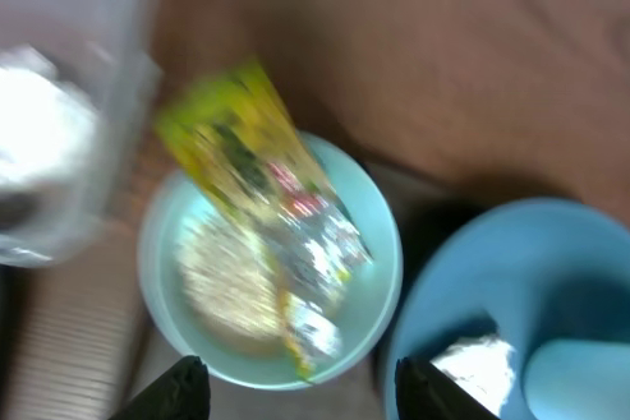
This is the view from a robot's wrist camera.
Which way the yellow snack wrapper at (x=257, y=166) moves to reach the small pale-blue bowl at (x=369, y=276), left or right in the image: right.
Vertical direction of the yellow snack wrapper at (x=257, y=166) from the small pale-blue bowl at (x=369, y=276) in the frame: up
